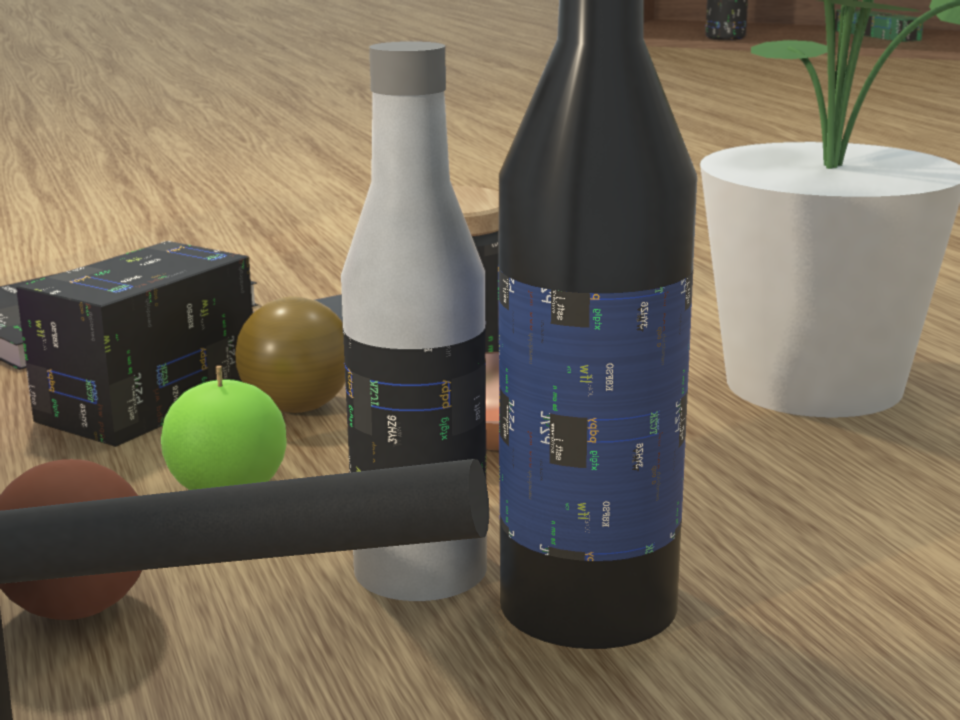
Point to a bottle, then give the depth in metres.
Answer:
[414, 318], 0.551 metres

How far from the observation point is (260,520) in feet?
1.253

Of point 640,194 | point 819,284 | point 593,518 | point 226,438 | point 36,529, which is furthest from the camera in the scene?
point 819,284

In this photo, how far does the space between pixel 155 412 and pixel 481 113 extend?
3.418ft

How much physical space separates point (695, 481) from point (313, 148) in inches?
36.62

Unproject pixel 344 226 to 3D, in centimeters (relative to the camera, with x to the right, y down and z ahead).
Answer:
(-11.8, -11.7, 120.6)

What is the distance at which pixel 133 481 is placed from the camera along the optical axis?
712 mm

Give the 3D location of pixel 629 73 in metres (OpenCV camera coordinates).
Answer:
(0.054, -0.103, 0.498)

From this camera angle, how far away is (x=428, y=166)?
547 mm

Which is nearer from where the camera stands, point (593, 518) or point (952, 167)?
point (593, 518)

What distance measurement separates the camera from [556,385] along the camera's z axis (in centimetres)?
52.2

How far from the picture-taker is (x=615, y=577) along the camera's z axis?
547mm

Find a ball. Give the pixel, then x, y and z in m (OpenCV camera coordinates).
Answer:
(293, 353), at (-0.103, -0.004, 0.760)

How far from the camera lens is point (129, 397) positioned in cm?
75.4

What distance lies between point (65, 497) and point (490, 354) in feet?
1.024

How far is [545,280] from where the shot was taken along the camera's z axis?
0.511m

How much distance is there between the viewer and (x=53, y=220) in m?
1.235

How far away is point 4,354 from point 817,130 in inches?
41.12

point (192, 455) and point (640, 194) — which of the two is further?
point (192, 455)
